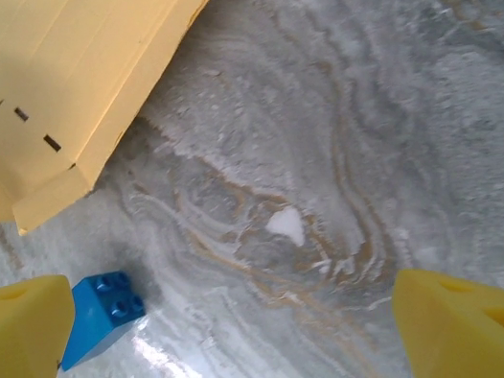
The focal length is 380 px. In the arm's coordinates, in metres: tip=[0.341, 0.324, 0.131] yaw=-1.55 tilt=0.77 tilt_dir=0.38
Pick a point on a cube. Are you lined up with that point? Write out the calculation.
Cube: pixel (103, 311)
Spot straight below the gripper: (301, 267)
Offset right in the image ≈ -0.097 m
Offset up in the image ≈ -0.020 m
Image right, in the arm's axes = (cos(yaw), sin(yaw)) = (cos(-1.55), sin(-1.55)) = (0.021, -1.000)
Image up, in the arm's axes = (-sin(yaw), cos(yaw)) = (1.000, 0.021)
Move = offset right * image right + offset up * image up = -0.097 * (0.021, -1.000) + (-0.020) * (1.000, 0.021) = (-0.022, 0.097) m
New position = tip + move = (0.341, 0.324) + (-0.022, 0.097) = (0.319, 0.421) m
Distance to move = sqrt((-0.022)^2 + 0.097^2) = 0.099 m
Lined up (within 0.02 m)? 0.099 >= 0.02, so no
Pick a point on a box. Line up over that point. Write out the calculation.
Box: pixel (64, 42)
Spot straight below the gripper: (301, 267)
Offset right in the image ≈ -0.161 m
Offset up in the image ≈ 0.160 m
Image right, in the arm's axes = (cos(yaw), sin(yaw)) = (cos(-1.55), sin(-1.55)) = (0.021, -1.000)
Image up, in the arm's axes = (-sin(yaw), cos(yaw)) = (1.000, 0.021)
Move = offset right * image right + offset up * image up = -0.161 * (0.021, -1.000) + 0.160 * (1.000, 0.021) = (0.157, 0.164) m
New position = tip + move = (0.341, 0.324) + (0.157, 0.164) = (0.498, 0.488) m
Distance to move = sqrt(0.157^2 + 0.164^2) = 0.227 m
Lined up to begin with (within 0.02 m)? 0.227 >= 0.02, so no
